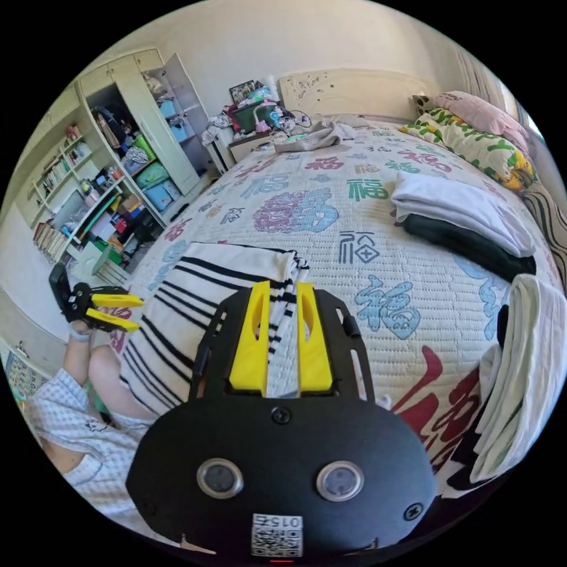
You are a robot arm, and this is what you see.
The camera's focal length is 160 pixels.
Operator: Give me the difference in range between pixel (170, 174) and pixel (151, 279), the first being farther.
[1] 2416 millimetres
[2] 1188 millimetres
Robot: 2
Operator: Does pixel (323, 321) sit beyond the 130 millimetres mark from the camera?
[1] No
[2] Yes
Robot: 1
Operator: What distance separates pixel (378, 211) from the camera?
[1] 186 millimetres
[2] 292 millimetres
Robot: 2
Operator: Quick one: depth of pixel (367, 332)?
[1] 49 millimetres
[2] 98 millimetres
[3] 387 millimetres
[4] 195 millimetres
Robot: 4
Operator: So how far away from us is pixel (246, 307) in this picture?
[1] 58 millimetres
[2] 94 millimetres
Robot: 2
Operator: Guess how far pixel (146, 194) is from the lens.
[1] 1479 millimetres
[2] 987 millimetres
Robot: 1
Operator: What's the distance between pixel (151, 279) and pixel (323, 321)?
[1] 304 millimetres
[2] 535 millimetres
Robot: 2
